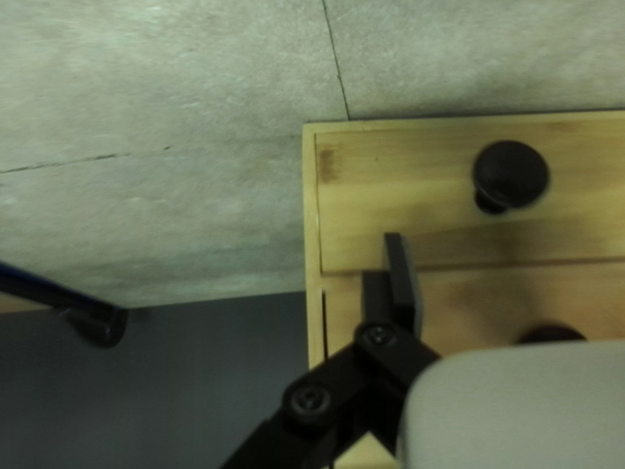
Estimate how far from the lens point (202, 254) is. Tell me briefly. The depth of point (202, 254) is 15.6 inches.
Does the round black knob @ (510, 174) lie beyond 10 inches of the camera? Yes or no? No.
The round black knob @ (510, 174) is how far from point (202, 279)? Answer in a sentence. In the real scene, point (202, 279) and the round black knob @ (510, 174) are separated by 13.8 inches, point to point.
More than 26 inches between the camera and point (202, 279)? Yes or no? No.
In this photo, does point (418, 390) lie less than 7 inches from the point the shot was taken from? Yes or no? Yes.
Say whether point (516, 32) is located less than 4 inches from the camera that shot this. Yes or no? No.
Is point (102, 374) less than 44 inches away from where the picture was taken? Yes or no? Yes.
